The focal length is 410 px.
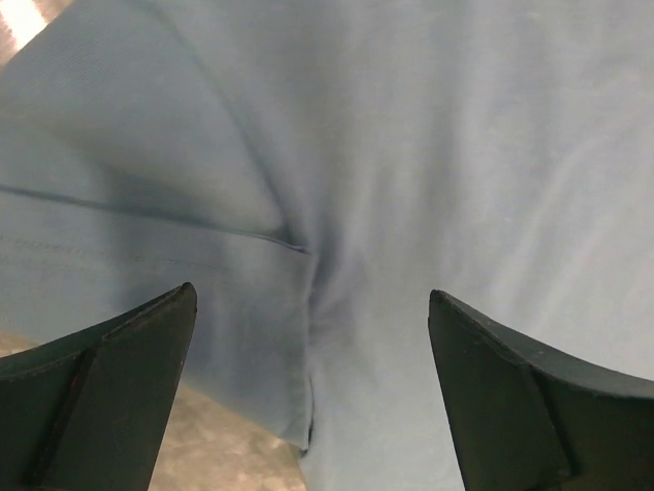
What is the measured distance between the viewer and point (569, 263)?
25.1 centimetres

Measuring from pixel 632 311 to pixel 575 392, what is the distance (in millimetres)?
302

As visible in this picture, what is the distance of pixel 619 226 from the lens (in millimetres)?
252

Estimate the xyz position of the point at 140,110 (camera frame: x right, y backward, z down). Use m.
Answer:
(-0.067, -0.145, -0.048)

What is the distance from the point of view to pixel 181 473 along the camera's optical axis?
220mm

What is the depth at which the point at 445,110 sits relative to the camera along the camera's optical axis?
0.182 m

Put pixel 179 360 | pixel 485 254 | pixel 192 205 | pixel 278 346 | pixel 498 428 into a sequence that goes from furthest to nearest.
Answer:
pixel 485 254
pixel 278 346
pixel 192 205
pixel 179 360
pixel 498 428

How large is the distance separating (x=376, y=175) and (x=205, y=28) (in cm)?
9.0

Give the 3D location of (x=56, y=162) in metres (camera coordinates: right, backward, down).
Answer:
(-0.096, -0.143, -0.030)

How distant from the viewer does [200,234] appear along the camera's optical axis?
170mm

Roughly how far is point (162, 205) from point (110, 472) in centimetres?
9.8

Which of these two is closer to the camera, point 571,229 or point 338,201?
point 338,201

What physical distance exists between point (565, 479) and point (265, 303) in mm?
144

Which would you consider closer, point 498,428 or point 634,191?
point 498,428

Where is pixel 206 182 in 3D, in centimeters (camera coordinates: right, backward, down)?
(-4.8, -16.2, -2.5)

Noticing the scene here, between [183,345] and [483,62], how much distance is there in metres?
0.170

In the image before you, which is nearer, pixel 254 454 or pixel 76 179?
pixel 76 179

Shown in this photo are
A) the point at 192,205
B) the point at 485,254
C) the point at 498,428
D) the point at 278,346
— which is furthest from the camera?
the point at 485,254

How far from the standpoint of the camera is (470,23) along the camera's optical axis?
170 mm

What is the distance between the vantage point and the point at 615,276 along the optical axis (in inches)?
10.69

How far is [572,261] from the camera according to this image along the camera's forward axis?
0.824 ft

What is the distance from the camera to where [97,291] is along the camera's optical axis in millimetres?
166
